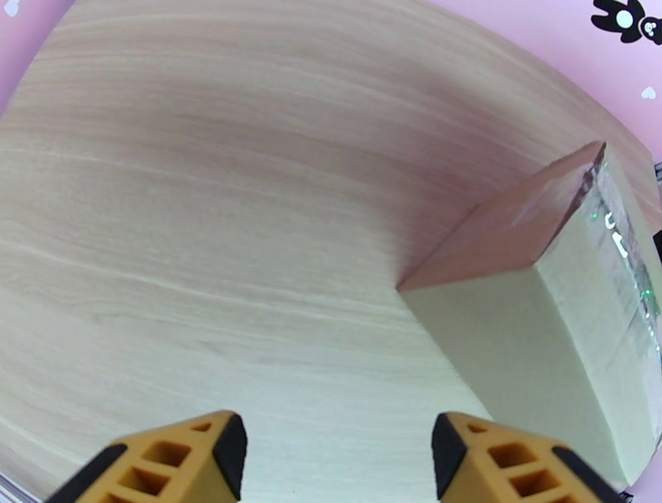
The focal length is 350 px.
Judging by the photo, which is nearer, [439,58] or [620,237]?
[620,237]

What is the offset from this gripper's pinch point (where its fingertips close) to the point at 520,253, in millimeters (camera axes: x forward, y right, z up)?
(62, 88, 51)

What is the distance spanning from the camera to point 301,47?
305 millimetres

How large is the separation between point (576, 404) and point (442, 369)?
144mm

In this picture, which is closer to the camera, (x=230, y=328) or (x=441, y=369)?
(x=230, y=328)

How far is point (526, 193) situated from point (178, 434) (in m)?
0.249

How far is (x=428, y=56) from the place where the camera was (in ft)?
1.114

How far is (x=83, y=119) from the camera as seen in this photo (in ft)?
0.805

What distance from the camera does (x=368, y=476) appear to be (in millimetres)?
260

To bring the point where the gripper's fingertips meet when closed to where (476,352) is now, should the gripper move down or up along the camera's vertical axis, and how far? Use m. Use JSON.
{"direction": "down", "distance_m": 0.020}

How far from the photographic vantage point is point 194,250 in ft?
0.843

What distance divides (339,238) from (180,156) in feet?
0.503

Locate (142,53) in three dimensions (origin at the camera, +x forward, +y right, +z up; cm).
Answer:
(26.7, -20.2, 21.4)

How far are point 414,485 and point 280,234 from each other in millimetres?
260

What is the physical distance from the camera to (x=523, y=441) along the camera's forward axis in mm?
66

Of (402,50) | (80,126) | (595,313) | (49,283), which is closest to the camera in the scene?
(595,313)

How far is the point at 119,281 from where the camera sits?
0.784ft

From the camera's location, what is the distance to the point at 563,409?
6.63 inches

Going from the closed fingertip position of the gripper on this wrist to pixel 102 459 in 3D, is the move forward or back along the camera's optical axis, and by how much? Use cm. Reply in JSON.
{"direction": "back", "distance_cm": 3.8}

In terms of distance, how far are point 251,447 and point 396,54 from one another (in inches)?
16.15

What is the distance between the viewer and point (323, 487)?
0.820 feet

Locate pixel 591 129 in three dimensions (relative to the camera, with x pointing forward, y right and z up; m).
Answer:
(0.404, 0.407, 0.205)

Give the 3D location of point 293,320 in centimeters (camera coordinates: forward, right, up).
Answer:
(26.7, -3.3, -4.8)

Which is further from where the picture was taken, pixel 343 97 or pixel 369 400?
pixel 343 97

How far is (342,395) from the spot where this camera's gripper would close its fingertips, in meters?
0.187

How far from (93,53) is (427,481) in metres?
0.568

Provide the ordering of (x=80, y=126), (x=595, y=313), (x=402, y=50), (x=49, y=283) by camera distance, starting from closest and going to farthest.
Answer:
(x=595, y=313) < (x=49, y=283) < (x=80, y=126) < (x=402, y=50)
